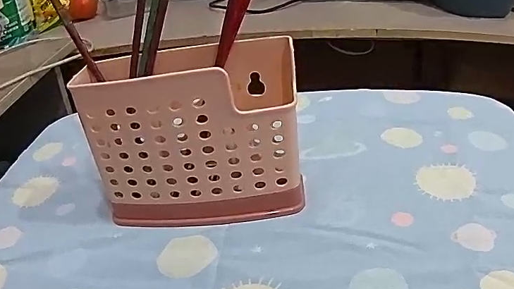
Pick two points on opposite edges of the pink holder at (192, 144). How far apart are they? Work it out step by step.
Real size ≈ 15.8 cm
Edge pixels: (177, 48), (199, 224)
Size in pixels = √((199 - 177)² + (224 - 48)²) = 177 px
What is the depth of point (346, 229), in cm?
36.5
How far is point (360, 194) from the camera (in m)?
0.402
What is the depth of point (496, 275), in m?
0.306
